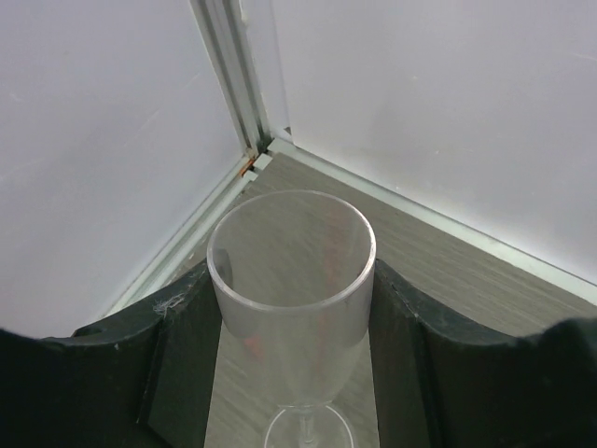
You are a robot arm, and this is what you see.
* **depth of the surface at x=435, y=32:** 242 mm
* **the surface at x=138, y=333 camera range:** 72 mm
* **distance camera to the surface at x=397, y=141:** 341 mm
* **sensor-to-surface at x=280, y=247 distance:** 161 mm
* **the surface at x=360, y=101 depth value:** 330 mm
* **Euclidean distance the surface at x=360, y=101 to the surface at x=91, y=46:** 218 mm
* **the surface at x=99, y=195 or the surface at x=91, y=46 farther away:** The surface at x=99, y=195
